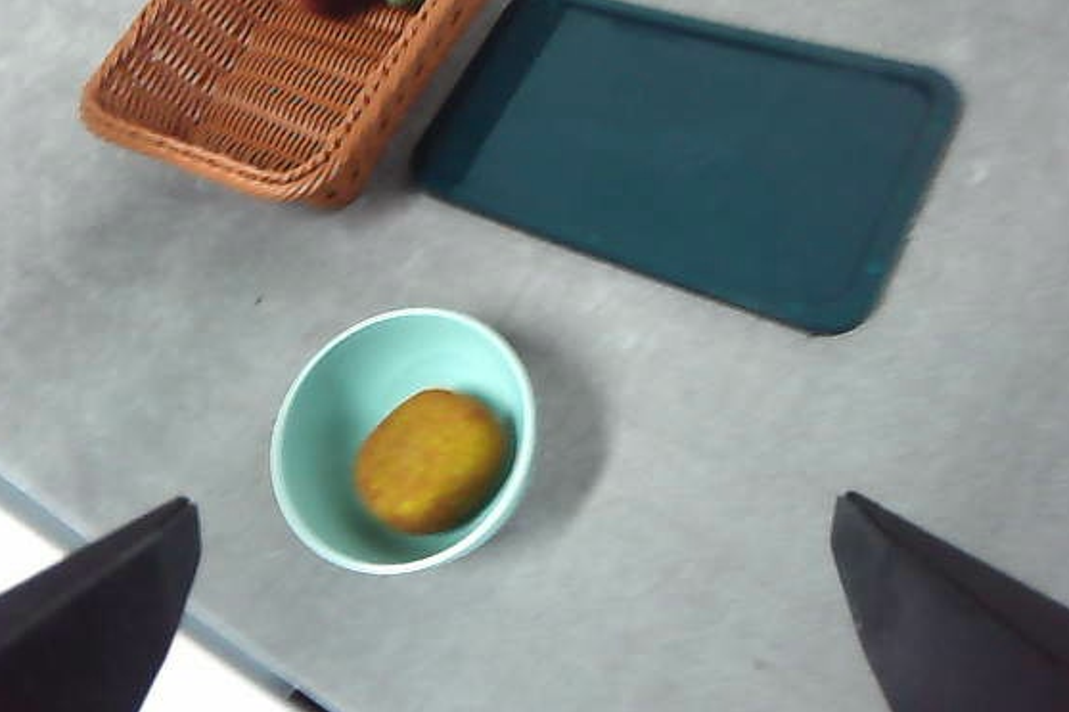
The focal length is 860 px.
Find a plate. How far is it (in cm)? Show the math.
Position in the image: (692, 144)
Edge pixels: (472, 60), (916, 217)
Apparent size = √((916 − 472)² + (217 − 60)²) = 471 px
Physical size ≈ 26.8 cm
Depth = focal length × physical size / apparent size = 860 × 26.8 / 471 = 48.9 cm
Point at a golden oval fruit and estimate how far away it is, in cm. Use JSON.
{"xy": [435, 462], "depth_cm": 37.7}
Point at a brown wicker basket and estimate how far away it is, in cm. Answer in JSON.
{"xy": [250, 69], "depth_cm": 56.6}
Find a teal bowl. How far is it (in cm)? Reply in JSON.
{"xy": [318, 433], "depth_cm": 40.9}
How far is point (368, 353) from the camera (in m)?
0.418
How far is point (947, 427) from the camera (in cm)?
37.4
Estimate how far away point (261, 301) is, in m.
0.495
